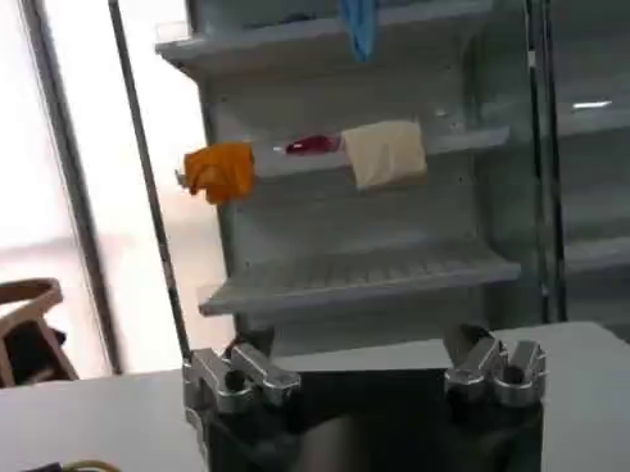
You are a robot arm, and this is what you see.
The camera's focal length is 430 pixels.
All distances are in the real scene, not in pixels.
The point at (204,219) is how far from the point at (389,123)? A rough figure will do. Answer: Around 1.0 m
Who is nearer to the camera, the point at (280,42) or the point at (204,219)? Answer: The point at (280,42)
Quick one: the point at (389,123) nearer the lens than the point at (94,414)? Answer: Nope
Give me the depth of the point at (294,205). A rough figure will do. Answer: Around 1.5 m
checking depth order, the point at (488,114) or the point at (32,295) nearer the camera? Answer: The point at (488,114)
How far off is the point at (294,205) from the point at (488,114)? A rough figure will do. Answer: Around 0.7 m
how far away is the point at (32,295) from the point at (280,42)
A rough figure will do. Answer: Around 1.5 m
